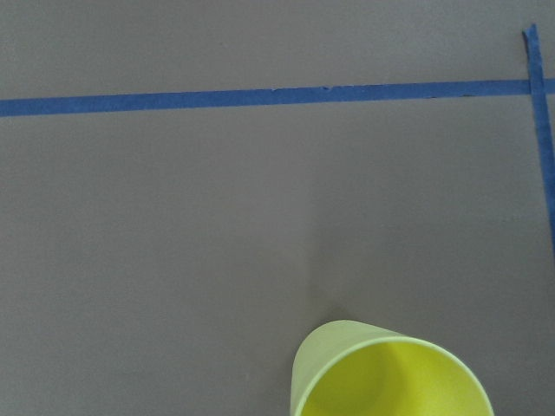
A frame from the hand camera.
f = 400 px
please estimate depth for pixel <443, 103>
Give it in cm.

24.9 centimetres

please estimate depth for pixel <16, 71>
Give it in cm.

23.3 centimetres

please estimate depth for pixel <260, 71>
Give it in cm.

24.3 centimetres

please estimate depth for pixel <315, 310>
Give it in cm.

23.2 centimetres

please estimate depth for pixel <482, 385>
Give it in cm.

23.5 centimetres

please estimate depth for pixel <214, 336>
Give it in cm.

22.7 centimetres

Estimate how far from the lens pixel <427, 311> is. Give it in cm.

23.6 centimetres

how far between pixel <427, 311> and pixel <214, 336>
Give it in cm.

12.4 centimetres

